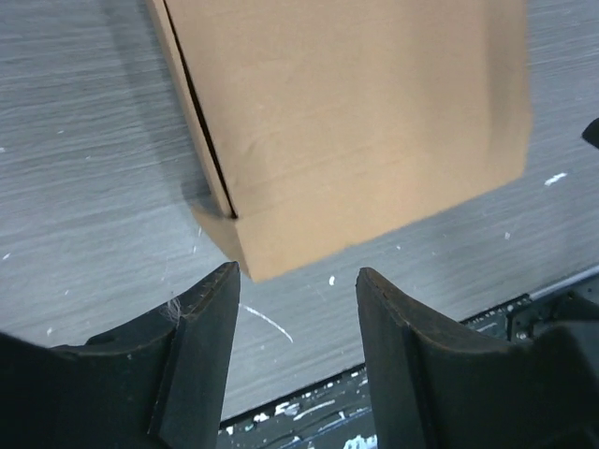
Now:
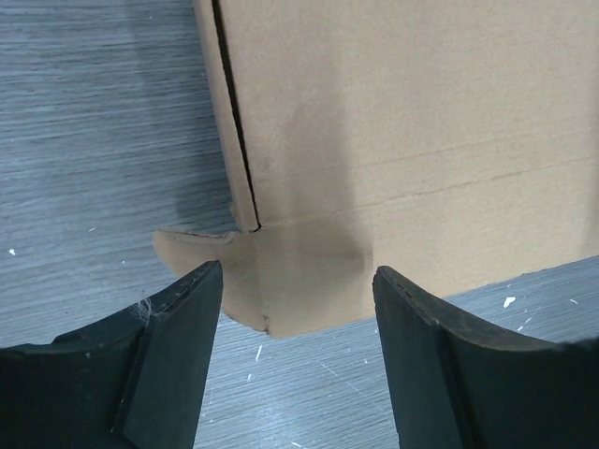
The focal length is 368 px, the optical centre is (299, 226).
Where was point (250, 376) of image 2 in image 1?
[195, 248]
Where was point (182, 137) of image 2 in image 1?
[124, 59]
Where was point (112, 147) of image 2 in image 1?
[71, 67]
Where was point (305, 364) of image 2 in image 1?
hidden
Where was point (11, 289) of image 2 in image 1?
[3, 179]
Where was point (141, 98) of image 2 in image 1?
[89, 28]
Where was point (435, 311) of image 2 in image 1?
on the gripper
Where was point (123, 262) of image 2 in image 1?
[88, 157]
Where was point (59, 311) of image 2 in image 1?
[42, 197]
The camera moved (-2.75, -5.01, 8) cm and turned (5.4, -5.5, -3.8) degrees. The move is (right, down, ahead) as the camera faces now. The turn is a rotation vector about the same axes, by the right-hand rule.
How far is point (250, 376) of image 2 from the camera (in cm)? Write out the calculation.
Match in image 1: (195, 248)
Lens distortion: small
Without the rotation = (195, 248) rotated by (-5.4, 5.5, 3.8) degrees = (229, 276)
Disparity in y = 276 - 376 = -100 px
Pixels from centre = 276 - 226 = 50 px
Depth = (focal length * move down - pixels from centre * move ahead) / disparity = (368 * (-5.01) - 50 * 8) / (-100) = (-1843.68 - 400) / (-100) = -2243.68 / (-100) = 22.4 cm
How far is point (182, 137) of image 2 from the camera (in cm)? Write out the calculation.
Match in image 1: (124, 59)
Lens distortion: small
Without the rotation = (124, 59) rotated by (-5.4, 5.5, 3.8) degrees = (180, 95)
Disparity in y = 95 - 137 = -42 px
Pixels from centre = 95 - 226 = -131 px
Depth = (focal length * move down - pixels from centre * move ahead) / disparity = (368 * (-5.01) - (-131) * 8) / (-42) = (-1843.68 - (-1048)) / (-42) = -795.68 / (-42) = 18.9 cm
